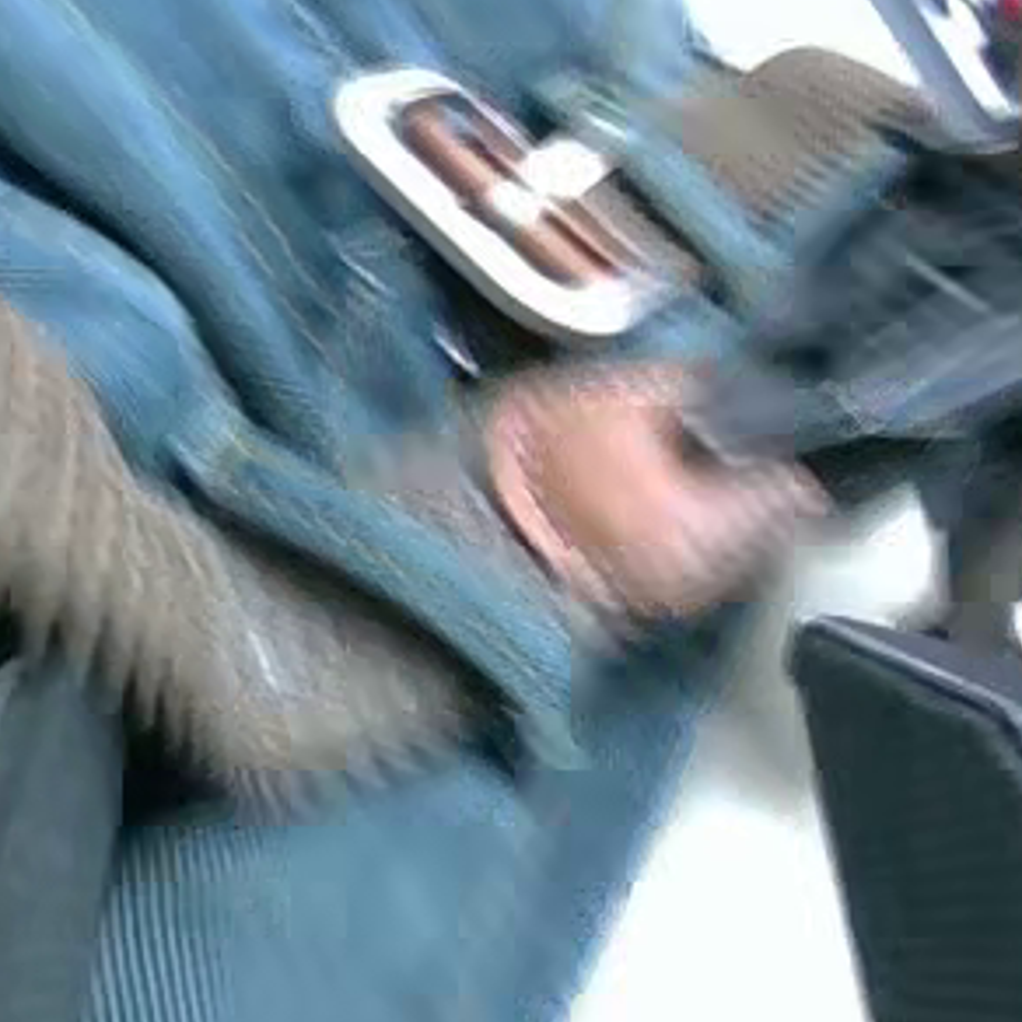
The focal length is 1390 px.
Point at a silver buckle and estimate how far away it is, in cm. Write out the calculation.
Location: (498, 201)
Edge pixels: (380, 70), (643, 321)
Span in the image = sqrt((643 - 380)^2 + (321 - 70)^2) = 364 px
Real span: about 5.3 cm
Distance = focal length * real span / span in the image = 1390 * 5.3 / 364 = 20.2 cm
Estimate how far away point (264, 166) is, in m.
0.18
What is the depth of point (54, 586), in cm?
8.1
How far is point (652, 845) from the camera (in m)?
0.19
